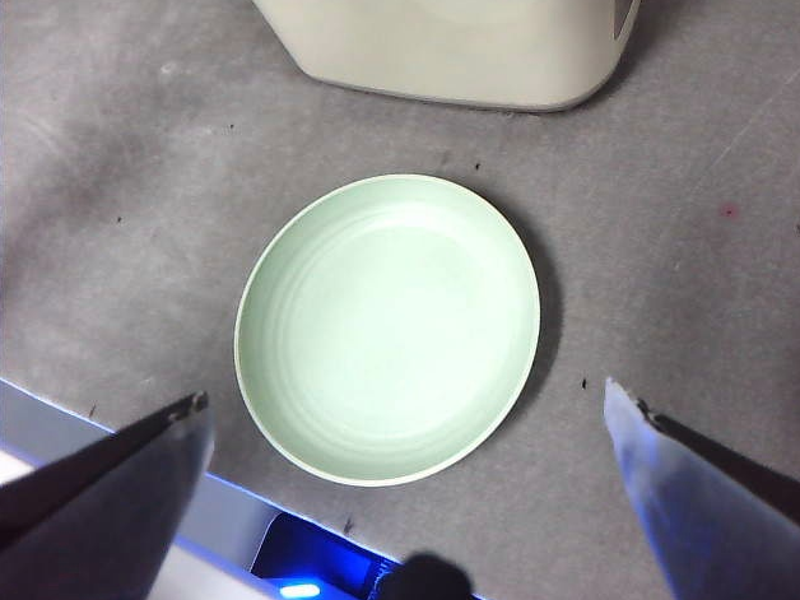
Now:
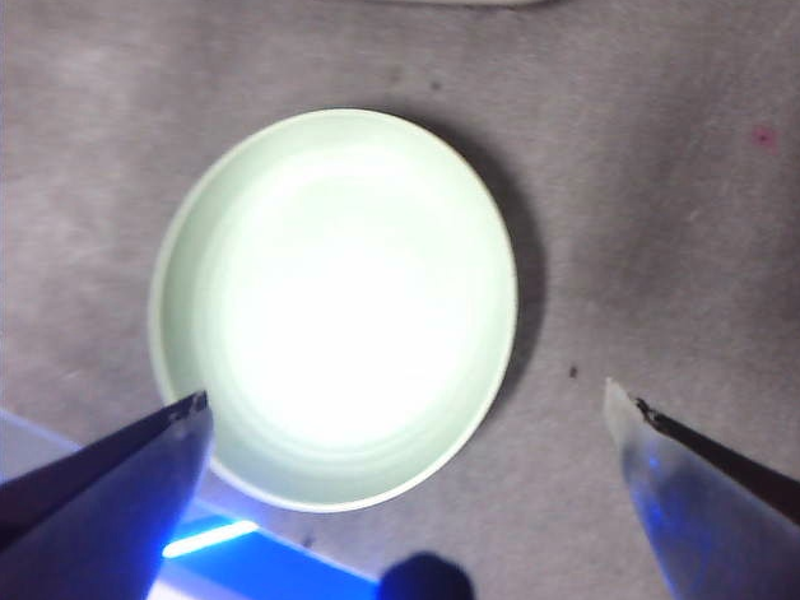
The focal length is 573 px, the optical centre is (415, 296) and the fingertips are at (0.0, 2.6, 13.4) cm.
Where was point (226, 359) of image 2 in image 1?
[290, 365]
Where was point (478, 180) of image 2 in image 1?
[513, 227]
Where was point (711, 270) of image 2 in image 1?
[693, 307]
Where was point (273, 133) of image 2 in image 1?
[348, 190]
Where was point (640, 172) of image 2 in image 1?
[635, 233]
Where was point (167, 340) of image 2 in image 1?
[243, 351]
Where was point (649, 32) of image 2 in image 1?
[641, 136]
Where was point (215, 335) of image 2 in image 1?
[283, 347]
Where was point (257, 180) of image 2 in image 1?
[332, 225]
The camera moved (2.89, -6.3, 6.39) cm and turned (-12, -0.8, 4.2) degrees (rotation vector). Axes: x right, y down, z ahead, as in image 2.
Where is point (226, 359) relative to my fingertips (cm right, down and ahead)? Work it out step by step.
In image 1: (290, 365)
Lens distortion: small
Corrected for the turn = (290, 365) rotated by (12, 0.8, -4.2) degrees = (300, 253)
Disparity in y = 253 − 359 = -106 px
Pixels from centre = 253 − 296 = -43 px
Depth = (focal length × move down − pixels from centre × move ahead) / disparity = (573 × (-6.3) − (-43) × 6.39) / (-106) = (-3609.9 − (-274.77)) / (-106) = -3335.13 / (-106) = 31.5 cm
Right of the camera = (x − centre x) × depth / focal length = (226 − 415) × 31.5 / 573 = -10.4 cm
Down from the camera = (y − centre y) × depth / focal length = (359 − 296) × 31.5 / 573 = 3.5 cm
From the fingertips = (right, down, depth) − fingertips = (-10.4, 3.5, 31.5) − (0.0, 2.6, 13.4) = (-10.4, 0.9, 18.1) cm
Between the fingers? no
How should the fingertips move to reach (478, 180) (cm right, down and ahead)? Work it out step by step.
In image 1: (513, 227)
Lens distortion: small
Corrected for the turn = (513, 227) rotated by (12, 0.8, -4.2) degrees = (516, 92)
Disparity in y = 92 − 180 = -88 px
Pixels from centre = 92 − 296 = -204 px
Depth = (focal length × move down − pixels from centre × move ahead) / disparity = (573 × (-6.3) − (-204) × 6.39) / (-88) = (-3609.9 − (-1303.56)) / (-88) = -2306.34 / (-88) = 26.2 cm
Right of the camera = (x − centre x) × depth / focal length = (478 − 415) × 26.2 / 573 = 2.9 cm
Down from the camera = (y − centre y) × depth / focal length = (180 − 296) × 26.2 / 573 = -5.3 cm
From the fingertips = (right, down, depth) − fingertips = (2.9, -5.3, 26.2) − (0.0, 2.6, 13.4) = (2.9, -7.9, 12.8) cm
Between the fingers? no
